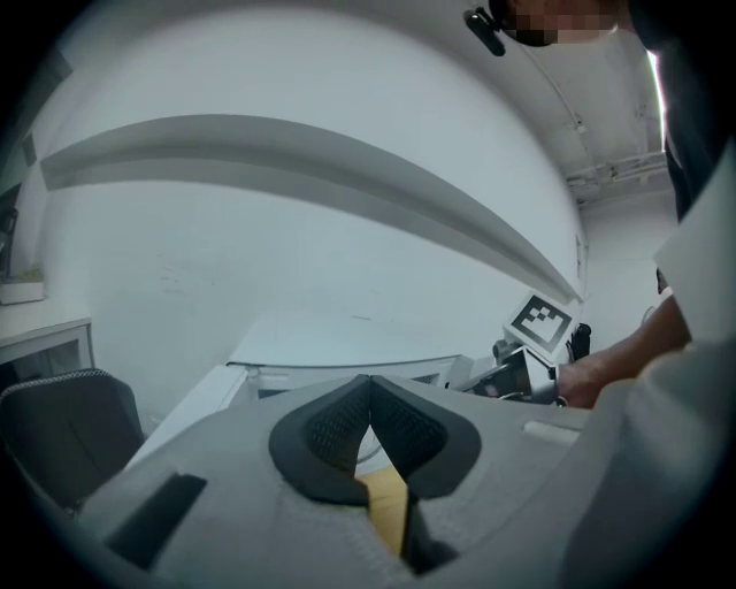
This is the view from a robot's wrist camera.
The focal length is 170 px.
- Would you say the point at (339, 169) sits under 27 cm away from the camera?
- No
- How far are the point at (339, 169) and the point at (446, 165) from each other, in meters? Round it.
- approx 0.38 m
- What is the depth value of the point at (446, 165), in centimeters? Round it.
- 50 cm from the camera.
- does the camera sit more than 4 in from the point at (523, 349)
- Yes
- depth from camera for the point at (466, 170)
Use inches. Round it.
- 21 in.
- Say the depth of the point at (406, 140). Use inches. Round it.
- Roughly 18 in from the viewpoint.
